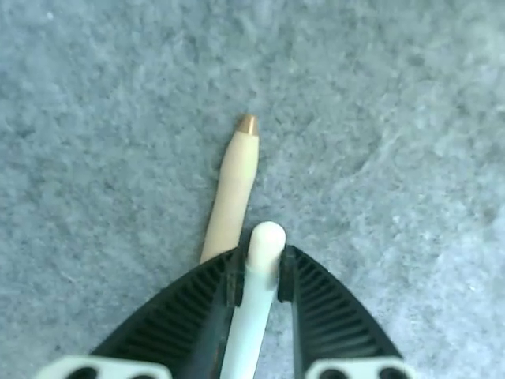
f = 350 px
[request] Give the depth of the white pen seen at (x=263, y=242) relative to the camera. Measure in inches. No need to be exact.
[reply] 5 inches
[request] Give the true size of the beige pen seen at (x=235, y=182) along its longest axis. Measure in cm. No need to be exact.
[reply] 5 centimeters
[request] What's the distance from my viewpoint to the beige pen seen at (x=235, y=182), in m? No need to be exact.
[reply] 0.11 meters
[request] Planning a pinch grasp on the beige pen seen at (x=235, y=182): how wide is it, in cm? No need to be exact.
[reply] 1 centimeter
